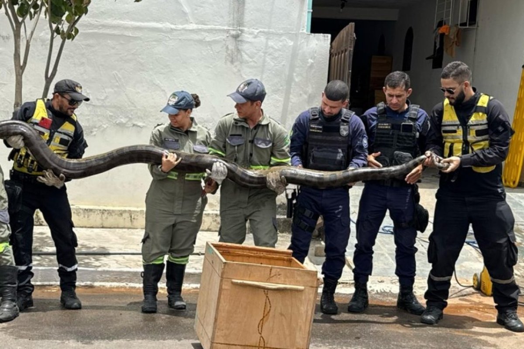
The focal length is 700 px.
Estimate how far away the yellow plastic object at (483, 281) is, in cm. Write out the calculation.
Edges: (482, 268), (491, 295)
Physical size: about 30.9 cm
Size in pixels = sqrt((491 - 482)^2 + (295 - 268)^2) = 28 px
Distance = focal length * physical size / size in pixels = 700 * 30.9 / 28 = 772.5 cm
